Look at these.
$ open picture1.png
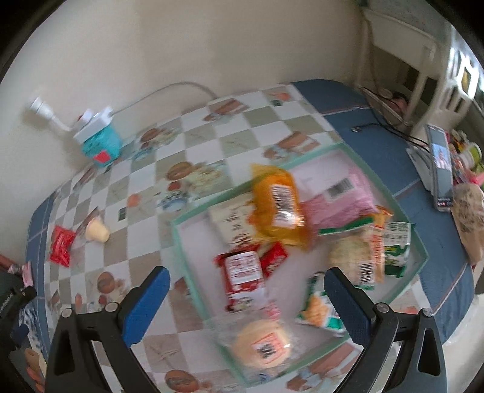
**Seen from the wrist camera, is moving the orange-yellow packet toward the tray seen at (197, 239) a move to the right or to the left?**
Left

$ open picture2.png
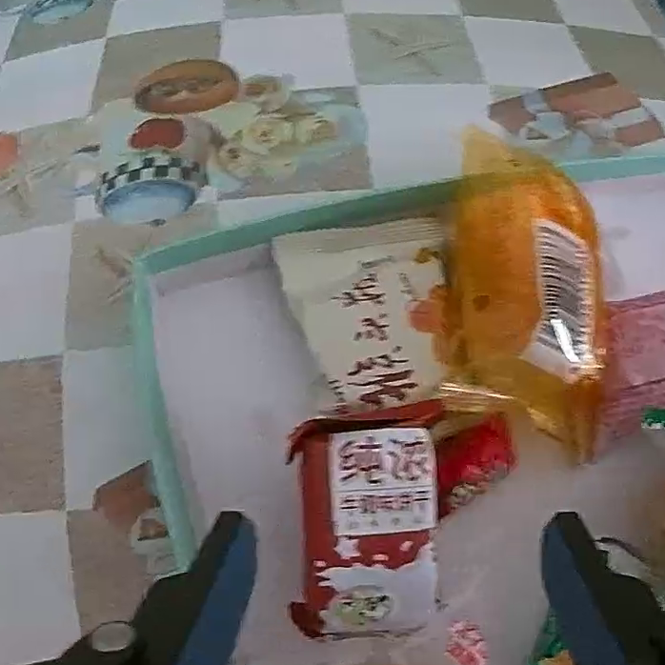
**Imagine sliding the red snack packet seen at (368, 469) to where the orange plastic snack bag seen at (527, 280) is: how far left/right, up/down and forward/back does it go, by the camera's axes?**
Right 0.048 m, then up 0.056 m, then forward 0.007 m

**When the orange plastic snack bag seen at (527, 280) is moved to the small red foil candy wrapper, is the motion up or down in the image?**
Down

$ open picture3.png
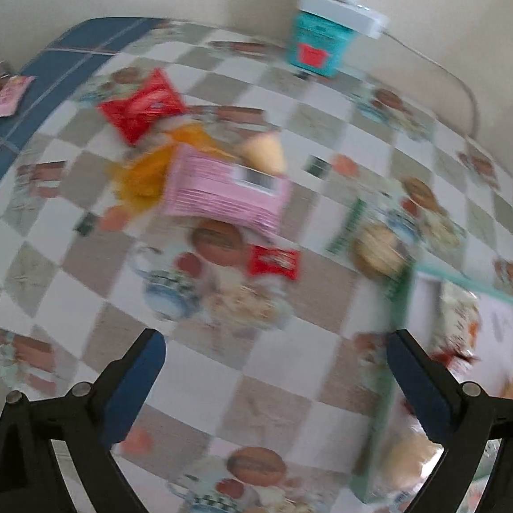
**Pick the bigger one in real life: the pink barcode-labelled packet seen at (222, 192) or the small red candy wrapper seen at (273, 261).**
The pink barcode-labelled packet

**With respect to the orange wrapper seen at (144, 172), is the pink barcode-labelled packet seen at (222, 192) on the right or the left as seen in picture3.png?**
Right

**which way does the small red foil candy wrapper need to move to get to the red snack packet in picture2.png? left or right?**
Left

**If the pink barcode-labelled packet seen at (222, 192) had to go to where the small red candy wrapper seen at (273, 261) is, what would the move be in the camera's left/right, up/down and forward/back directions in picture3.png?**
Right 0.038 m, then down 0.052 m, then forward 0.026 m

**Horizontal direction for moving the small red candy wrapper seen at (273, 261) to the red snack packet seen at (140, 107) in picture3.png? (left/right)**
Left

